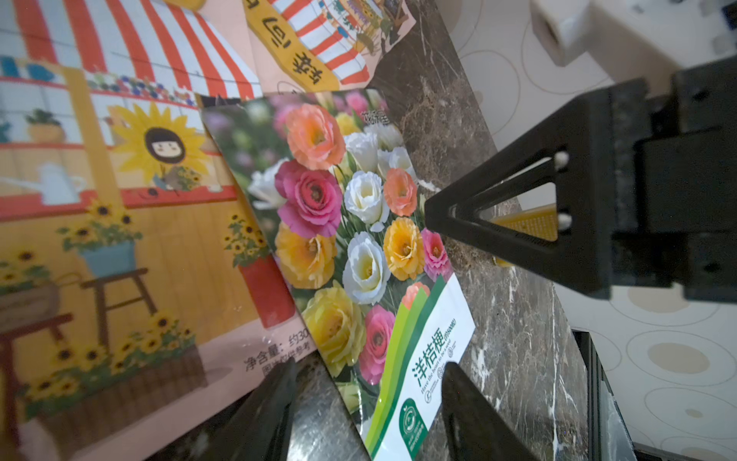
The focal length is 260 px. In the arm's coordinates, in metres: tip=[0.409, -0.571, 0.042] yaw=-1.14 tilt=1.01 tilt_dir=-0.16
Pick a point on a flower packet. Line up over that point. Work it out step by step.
Flower packet: at (359, 247)
Going straight down, the gripper lands at: (332, 368)
Offset right in the picture ≈ 0.011 m
Offset up in the picture ≈ 0.051 m
Picture right, in the arm's axes = (cos(yaw), sin(yaw)) = (cos(-1.14), sin(-1.14)) = (0.418, -0.909)
Picture up, in the arm's axes = (-sin(yaw), cos(yaw)) = (0.909, 0.418)
Move = offset right · picture right + offset up · picture up = 0.011 · (0.418, -0.909) + 0.051 · (0.909, 0.418) = (0.051, 0.011) m
Target = tip + move = (0.409, -0.571) + (0.051, 0.011) = (0.460, -0.560) m
Length of the move = √(0.051² + 0.011²) = 0.052 m
Lined up before the move (within 0.02 m)? 0.052 ≥ 0.02, so no
